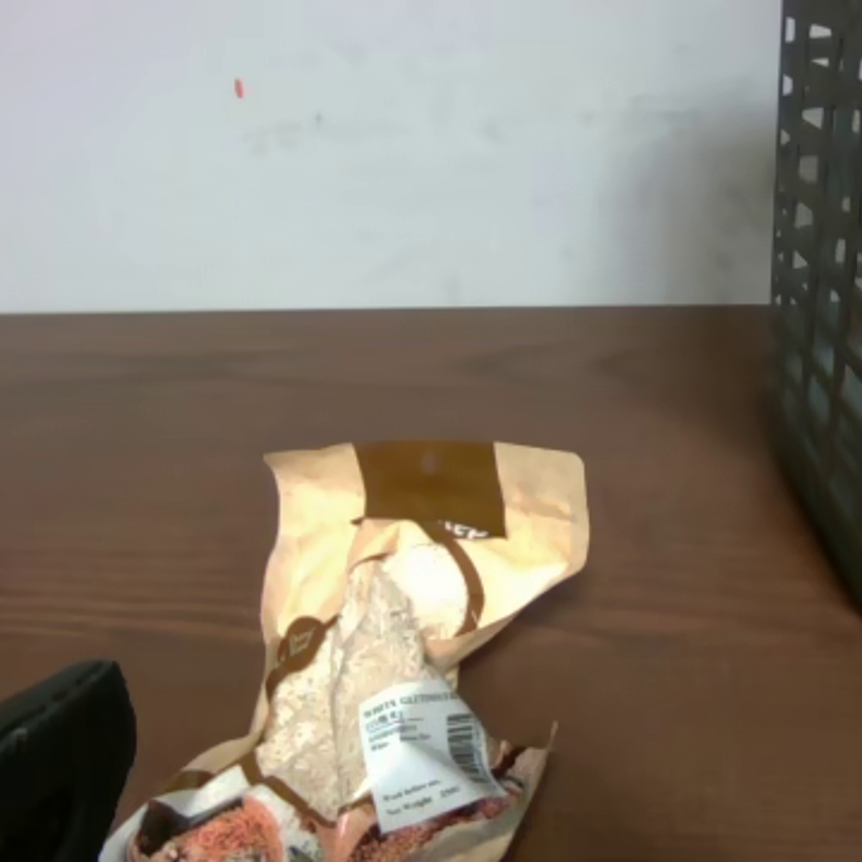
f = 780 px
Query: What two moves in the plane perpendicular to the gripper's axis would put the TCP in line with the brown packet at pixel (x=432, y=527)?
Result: left 28 millimetres, then down 112 millimetres
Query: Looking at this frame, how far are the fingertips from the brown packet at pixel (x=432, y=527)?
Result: 241 millimetres
